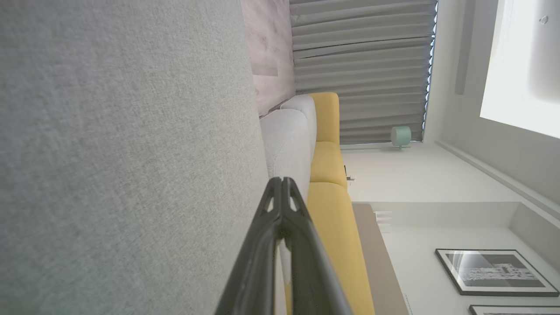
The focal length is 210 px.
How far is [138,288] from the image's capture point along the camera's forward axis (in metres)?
0.125

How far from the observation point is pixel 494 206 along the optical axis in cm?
173.7

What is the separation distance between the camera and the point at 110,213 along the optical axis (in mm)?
110

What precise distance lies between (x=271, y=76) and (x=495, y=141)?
2475 mm

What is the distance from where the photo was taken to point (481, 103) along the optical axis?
95.22 inches

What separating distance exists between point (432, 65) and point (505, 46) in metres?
0.898

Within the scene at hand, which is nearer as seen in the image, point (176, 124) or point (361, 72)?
point (176, 124)

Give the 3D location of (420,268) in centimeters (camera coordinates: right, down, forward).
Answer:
(102.4, 74.0, 152.2)

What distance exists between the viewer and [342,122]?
11.475ft

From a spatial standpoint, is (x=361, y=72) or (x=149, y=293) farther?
(x=361, y=72)

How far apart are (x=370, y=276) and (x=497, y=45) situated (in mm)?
2763

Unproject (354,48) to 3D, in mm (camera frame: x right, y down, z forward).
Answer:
(1083, -1724, 3069)

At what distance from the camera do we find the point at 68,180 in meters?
0.092

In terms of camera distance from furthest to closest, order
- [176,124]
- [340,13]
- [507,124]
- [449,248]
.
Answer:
1. [340,13]
2. [507,124]
3. [449,248]
4. [176,124]

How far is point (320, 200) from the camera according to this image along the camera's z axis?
58.38 inches

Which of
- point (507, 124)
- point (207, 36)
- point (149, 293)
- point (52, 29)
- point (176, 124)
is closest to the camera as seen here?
point (52, 29)

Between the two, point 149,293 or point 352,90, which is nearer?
point 149,293

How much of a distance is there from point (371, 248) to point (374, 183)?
0.998 m

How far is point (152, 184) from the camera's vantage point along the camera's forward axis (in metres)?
0.137

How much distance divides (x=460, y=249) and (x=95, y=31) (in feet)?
7.298

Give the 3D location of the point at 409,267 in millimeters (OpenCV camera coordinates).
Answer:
(956, 740, 1546)

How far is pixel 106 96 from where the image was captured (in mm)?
109

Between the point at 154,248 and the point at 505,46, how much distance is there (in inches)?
134.21
